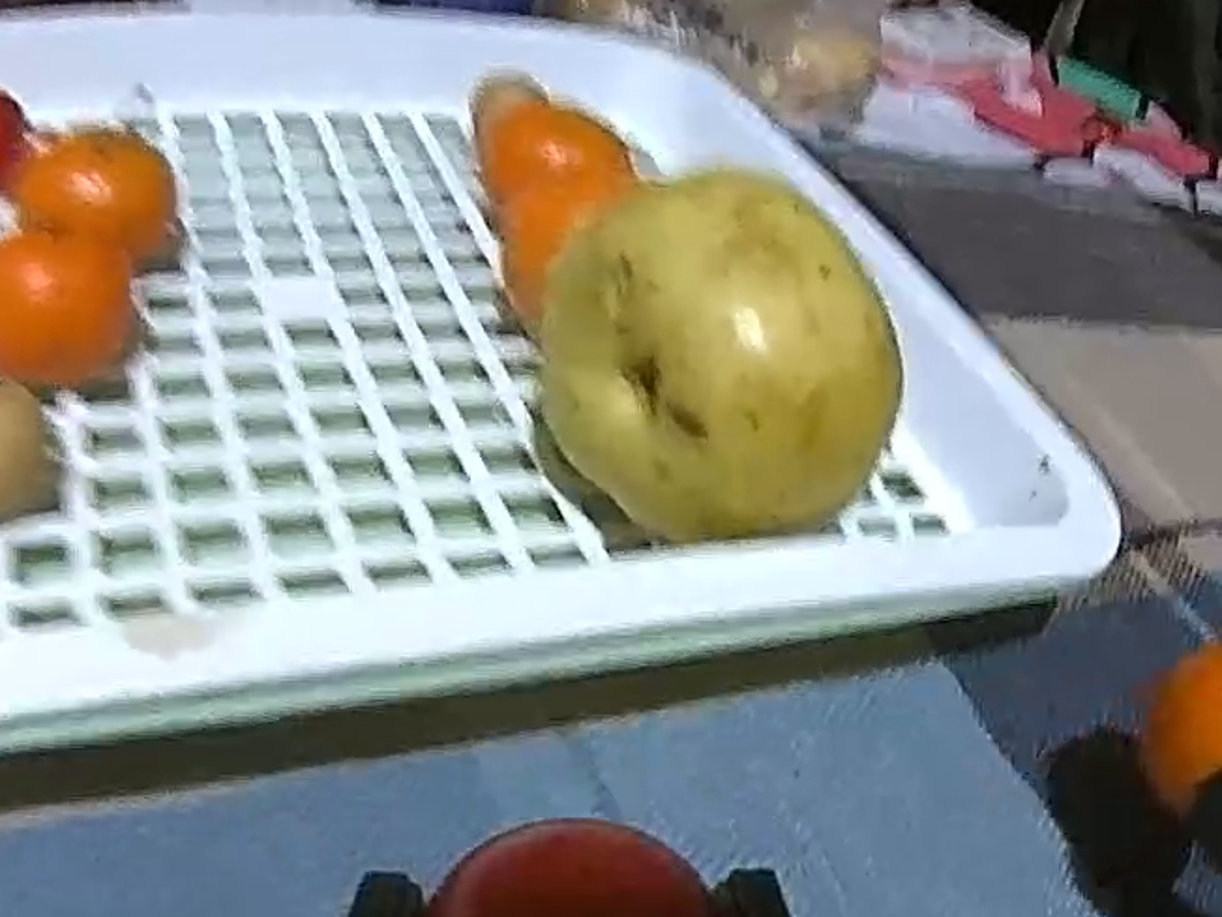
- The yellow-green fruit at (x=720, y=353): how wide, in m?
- 0.06 meters
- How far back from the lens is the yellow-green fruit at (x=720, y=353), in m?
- 0.18 meters
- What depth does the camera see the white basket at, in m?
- 0.21 meters
